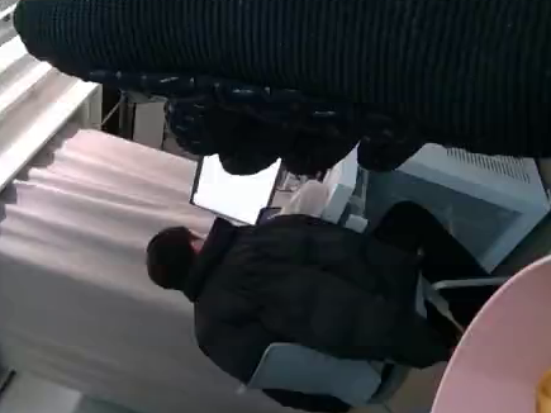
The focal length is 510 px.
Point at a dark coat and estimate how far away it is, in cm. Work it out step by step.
Position in the image: (302, 280)
Opposite edges: (195, 303), (416, 285)
Size in the image = sqrt((416 - 195)^2 + (303 - 285)^2) = 222 px
Physical size ≈ 55.9 cm
Depth = focal length * physical size / size in the image = 510 * 55.9 / 222 = 128.4 cm
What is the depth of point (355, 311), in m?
1.179
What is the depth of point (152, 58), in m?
0.082
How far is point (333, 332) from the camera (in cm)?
117.8
